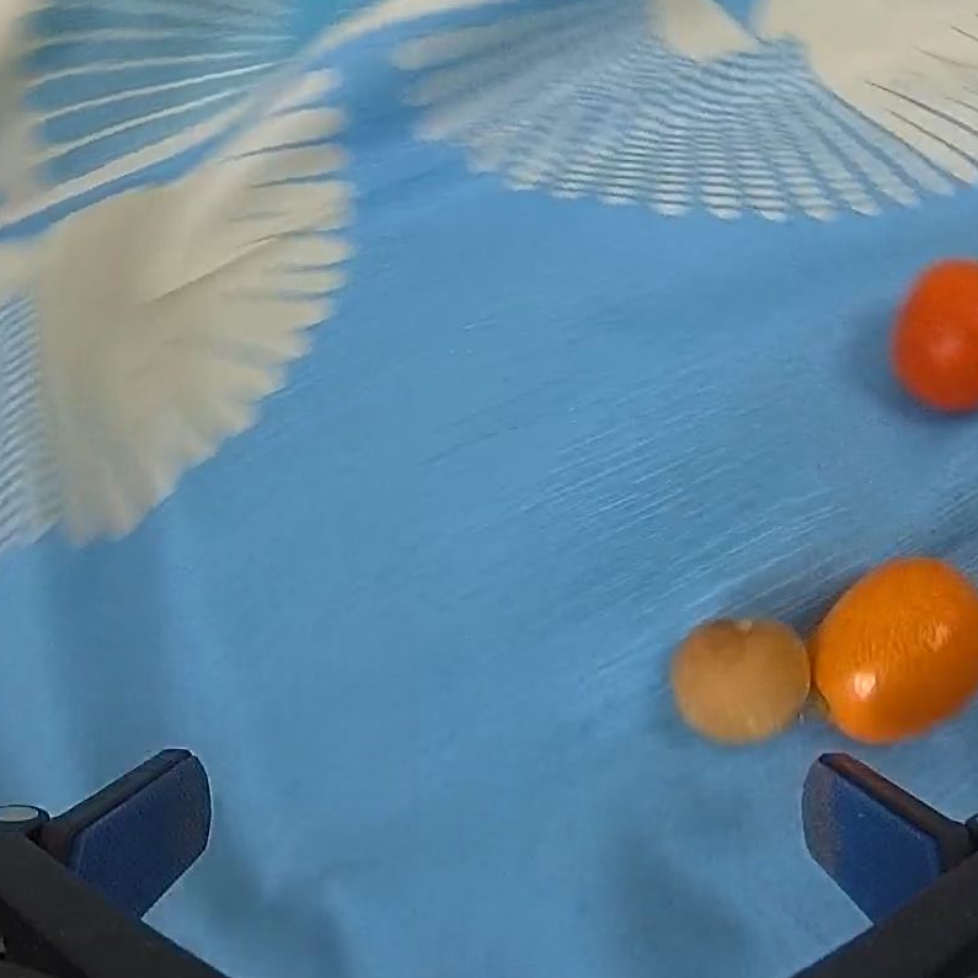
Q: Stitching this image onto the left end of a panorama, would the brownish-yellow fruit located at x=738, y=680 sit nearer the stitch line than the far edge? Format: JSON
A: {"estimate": "yes"}
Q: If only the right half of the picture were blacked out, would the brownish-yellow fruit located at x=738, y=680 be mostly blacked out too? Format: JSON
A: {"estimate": "yes"}
